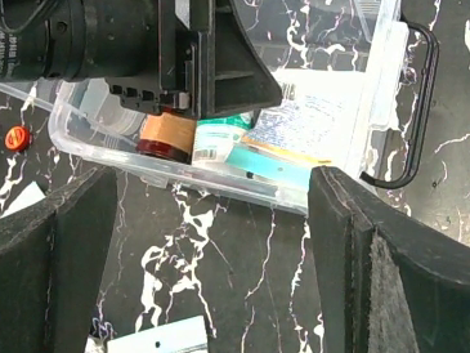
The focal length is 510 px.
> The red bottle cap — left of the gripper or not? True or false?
True
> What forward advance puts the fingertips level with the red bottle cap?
About 0.230 m
